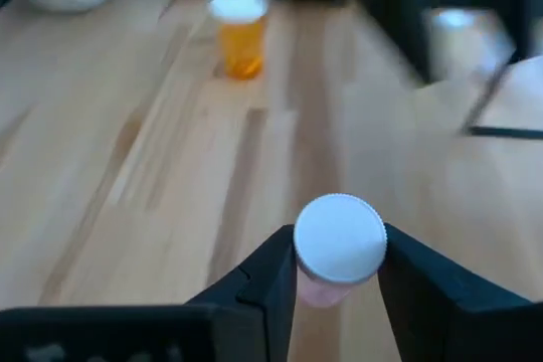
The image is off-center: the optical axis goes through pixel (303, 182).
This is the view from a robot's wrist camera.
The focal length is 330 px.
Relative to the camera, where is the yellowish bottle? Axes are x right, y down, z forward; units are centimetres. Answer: (-6.2, -11.4, 31.5)
